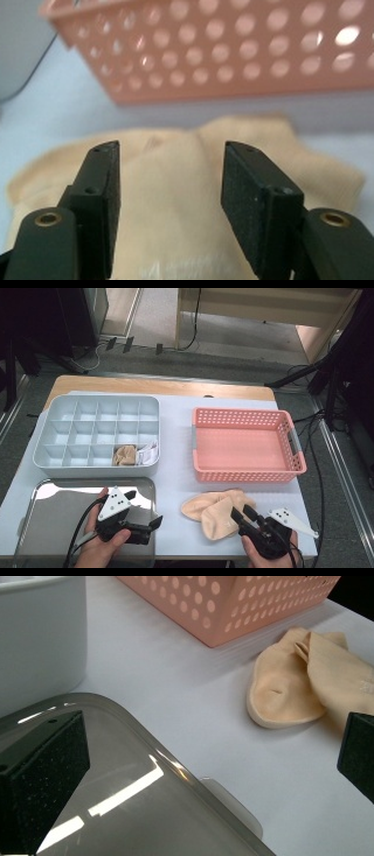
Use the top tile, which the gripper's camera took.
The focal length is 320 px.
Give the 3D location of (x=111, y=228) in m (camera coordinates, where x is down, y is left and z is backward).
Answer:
(0.022, 0.019, -0.076)

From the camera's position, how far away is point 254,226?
79mm

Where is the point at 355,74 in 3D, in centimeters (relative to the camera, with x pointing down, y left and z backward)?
(-3.4, -8.7, -17.8)

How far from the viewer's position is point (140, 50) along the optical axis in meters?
0.19

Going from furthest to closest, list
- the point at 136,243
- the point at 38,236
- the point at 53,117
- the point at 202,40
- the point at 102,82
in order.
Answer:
the point at 53,117, the point at 102,82, the point at 202,40, the point at 136,243, the point at 38,236

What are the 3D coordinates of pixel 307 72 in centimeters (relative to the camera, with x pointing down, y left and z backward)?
(-3.7, -6.5, -18.3)

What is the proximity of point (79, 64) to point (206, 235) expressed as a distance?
21.8 cm

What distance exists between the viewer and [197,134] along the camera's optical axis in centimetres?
17.8

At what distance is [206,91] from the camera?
21.0 cm

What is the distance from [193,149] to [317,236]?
0.343 ft

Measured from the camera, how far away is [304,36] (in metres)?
0.17

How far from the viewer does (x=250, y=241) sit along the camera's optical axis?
0.08m

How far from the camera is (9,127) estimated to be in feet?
0.84

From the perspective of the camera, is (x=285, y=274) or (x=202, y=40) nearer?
(x=285, y=274)

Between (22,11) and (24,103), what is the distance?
90 mm

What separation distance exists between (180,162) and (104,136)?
66 millimetres

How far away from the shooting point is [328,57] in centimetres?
17.3

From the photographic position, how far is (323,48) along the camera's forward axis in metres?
0.17

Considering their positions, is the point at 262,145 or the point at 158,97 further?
the point at 158,97

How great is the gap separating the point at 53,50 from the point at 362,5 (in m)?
0.28

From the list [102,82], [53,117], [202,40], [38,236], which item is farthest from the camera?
[53,117]

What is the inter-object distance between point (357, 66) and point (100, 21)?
13.9 cm

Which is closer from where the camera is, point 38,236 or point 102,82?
point 38,236
